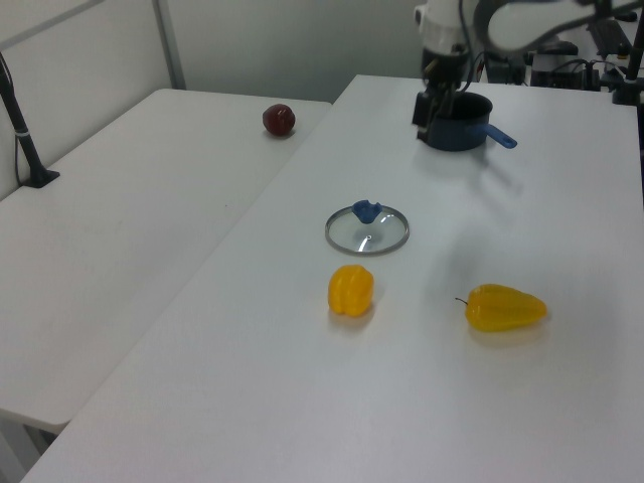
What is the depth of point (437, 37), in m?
0.95
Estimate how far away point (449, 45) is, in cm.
94.8
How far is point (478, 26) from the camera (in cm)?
84.4
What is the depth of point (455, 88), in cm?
107.6
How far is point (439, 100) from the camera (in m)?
1.04
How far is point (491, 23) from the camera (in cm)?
81.9
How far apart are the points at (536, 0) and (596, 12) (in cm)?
7.8
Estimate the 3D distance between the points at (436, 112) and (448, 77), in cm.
6.4
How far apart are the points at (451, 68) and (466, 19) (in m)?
0.09
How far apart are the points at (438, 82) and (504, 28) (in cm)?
19.9
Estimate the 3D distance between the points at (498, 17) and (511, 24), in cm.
2.0
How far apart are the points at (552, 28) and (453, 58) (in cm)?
18.8
